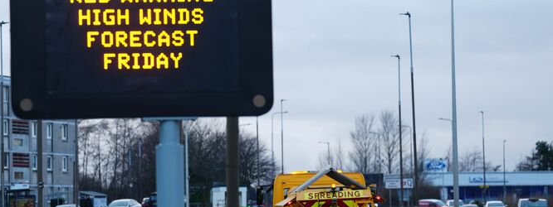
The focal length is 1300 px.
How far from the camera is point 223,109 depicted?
28.2 ft

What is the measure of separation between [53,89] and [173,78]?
32.1 inches

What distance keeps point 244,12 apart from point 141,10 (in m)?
0.67

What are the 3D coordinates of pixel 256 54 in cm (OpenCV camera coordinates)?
(-13, -32, 848)

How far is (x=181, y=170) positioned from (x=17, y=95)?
122cm

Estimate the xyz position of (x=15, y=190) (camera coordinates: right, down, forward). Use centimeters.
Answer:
(-1169, 392, 5803)

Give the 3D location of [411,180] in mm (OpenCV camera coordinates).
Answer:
(7672, 4367, 73918)

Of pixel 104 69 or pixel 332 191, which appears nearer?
pixel 104 69

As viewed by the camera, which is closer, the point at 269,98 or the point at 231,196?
the point at 269,98

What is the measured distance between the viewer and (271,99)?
854 centimetres

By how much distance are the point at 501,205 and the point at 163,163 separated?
60.5m

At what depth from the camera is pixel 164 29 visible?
8.39 metres

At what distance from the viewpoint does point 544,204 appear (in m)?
66.5

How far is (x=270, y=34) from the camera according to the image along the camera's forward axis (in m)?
8.49

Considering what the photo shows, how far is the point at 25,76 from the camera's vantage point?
28.1 ft

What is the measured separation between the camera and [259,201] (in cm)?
3432

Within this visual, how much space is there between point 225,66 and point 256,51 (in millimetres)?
236

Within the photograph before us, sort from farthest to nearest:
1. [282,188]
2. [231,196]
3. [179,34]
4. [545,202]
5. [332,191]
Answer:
[545,202] → [282,188] → [332,191] → [231,196] → [179,34]

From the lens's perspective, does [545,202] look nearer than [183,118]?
No

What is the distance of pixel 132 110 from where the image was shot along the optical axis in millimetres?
8554

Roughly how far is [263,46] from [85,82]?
3.91 feet

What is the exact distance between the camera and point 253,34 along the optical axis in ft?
27.7

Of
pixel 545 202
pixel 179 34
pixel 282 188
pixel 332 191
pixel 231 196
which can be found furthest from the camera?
pixel 545 202
